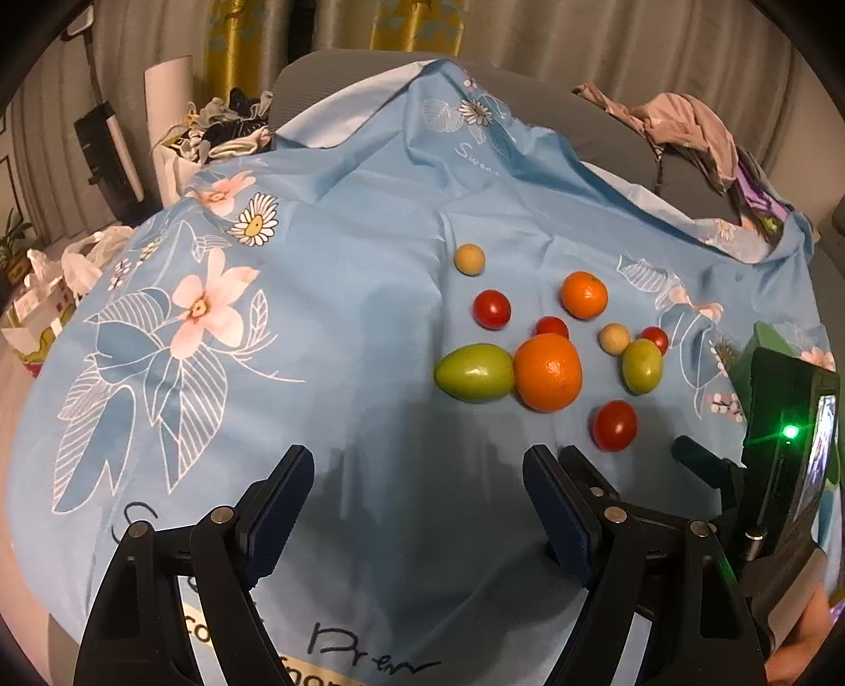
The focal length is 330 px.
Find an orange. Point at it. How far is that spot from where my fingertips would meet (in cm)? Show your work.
Where the fingertips would meet: at (419, 447), depth ≈ 13.1 cm
Orange: at (547, 363), depth ≈ 16.6 cm
Forward = object depth − fingertip depth = 16.6 − 13.1 = 3.5 cm
Right of the fingertips ≈ 6.8 cm
Down from the fingertips ≈ -3.4 cm
Straight-line distance = √(forward² + right² + down²) = √(3.5² + 6.8² + (-3.4)²) = 8.4 cm
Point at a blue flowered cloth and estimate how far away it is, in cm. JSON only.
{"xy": [294, 303], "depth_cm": 20.2}
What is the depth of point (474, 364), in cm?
17.1
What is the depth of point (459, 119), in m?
0.43
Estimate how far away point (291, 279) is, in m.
0.22
